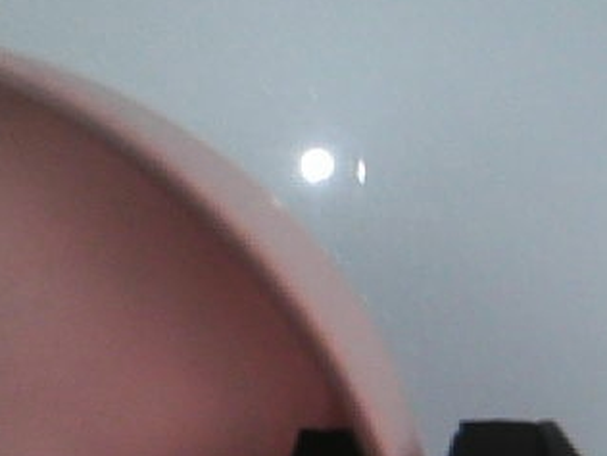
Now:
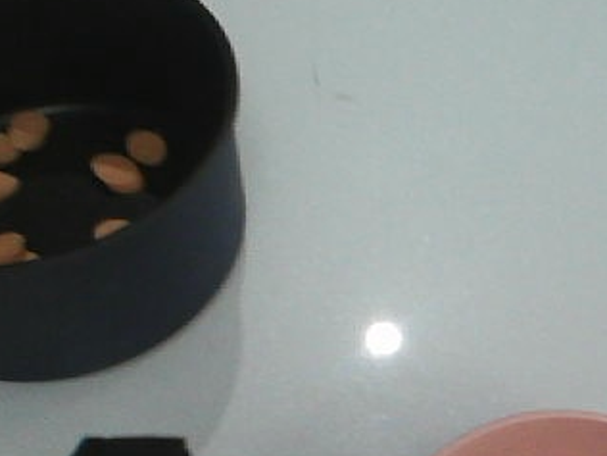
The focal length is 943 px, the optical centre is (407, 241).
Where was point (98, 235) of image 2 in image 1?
out of view
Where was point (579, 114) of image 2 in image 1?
[184, 48]
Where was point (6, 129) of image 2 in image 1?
out of view
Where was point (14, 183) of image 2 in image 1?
out of view
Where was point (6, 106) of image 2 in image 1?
out of view
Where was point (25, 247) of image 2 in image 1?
out of view
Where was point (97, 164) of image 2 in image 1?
out of view
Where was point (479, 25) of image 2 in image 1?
out of view
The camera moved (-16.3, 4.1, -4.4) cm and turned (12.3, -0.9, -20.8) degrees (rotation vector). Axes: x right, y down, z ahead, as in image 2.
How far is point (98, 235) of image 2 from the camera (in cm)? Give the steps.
Match in image 1: out of view, so can't triangulate
Estimated depth ≈ 41.8 cm
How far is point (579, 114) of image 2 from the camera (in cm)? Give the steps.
Match in image 1: (184, 48)
Lens distortion: small
Corrected for the turn = (184, 48) rotated by (-12.3, 0.9, 20.8) degrees = (250, 188)
Shift in x = 250 − 579 = -329 px
Pixels from centre = 250 − 407 = -157 px
Depth = (focal length × move right − pixels from centre × move ahead) ÷ shift = (943 × (-16.3) − (-157) × (-4.4)) ÷ (-329) = (-15370.9 − 690.8) ÷ (-329) = -16061.7 ÷ (-329) = 48.8 cm
